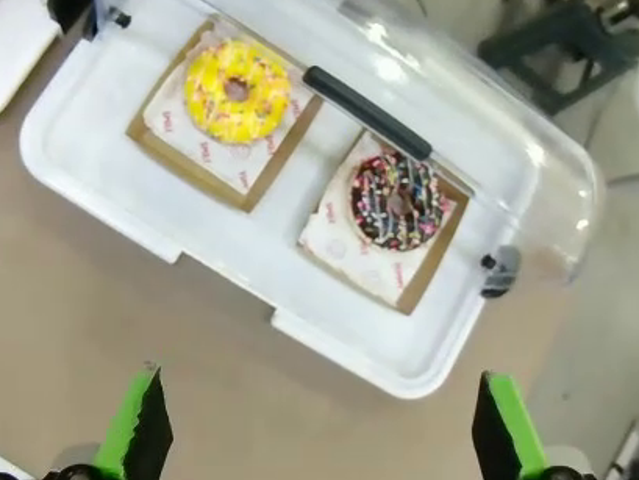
Operator: Is the spot at pixel (467, 171) located more distant from the camera compared to the spot at pixel (113, 143)? Return a boolean.
Robot: False
Operator: How far does the spot at pixel (192, 82) sit from the spot at pixel (467, 171)? Give it in metres.
Robot: About 0.251 m
Operator: Calculate the distance from the spot at pixel (421, 11) to the spot at pixel (113, 143). Give it in metres.
Robot: About 1.320 m
Operator: Depth reading at the spot at pixel (110, 236)? Give it in metres.
Robot: About 0.484 m
